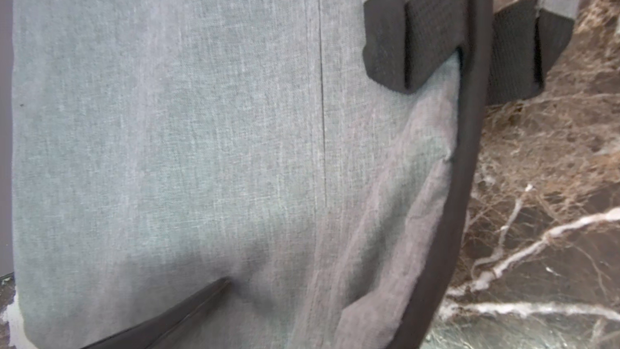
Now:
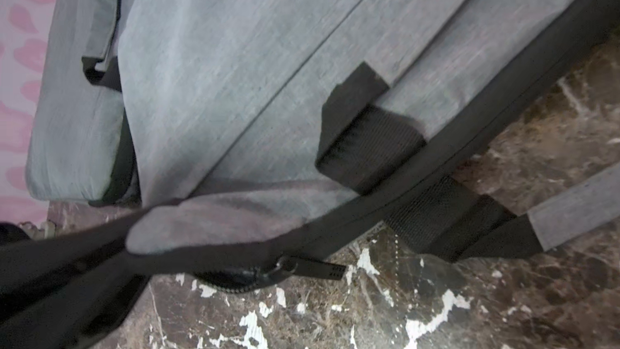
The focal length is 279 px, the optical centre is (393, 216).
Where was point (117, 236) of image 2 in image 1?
moved
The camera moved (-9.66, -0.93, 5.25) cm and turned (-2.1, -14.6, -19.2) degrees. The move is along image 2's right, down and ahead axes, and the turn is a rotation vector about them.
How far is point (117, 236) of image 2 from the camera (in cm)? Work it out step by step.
In image 1: it moved, so can't triangulate
Depth by eye ≈ 11.9 cm
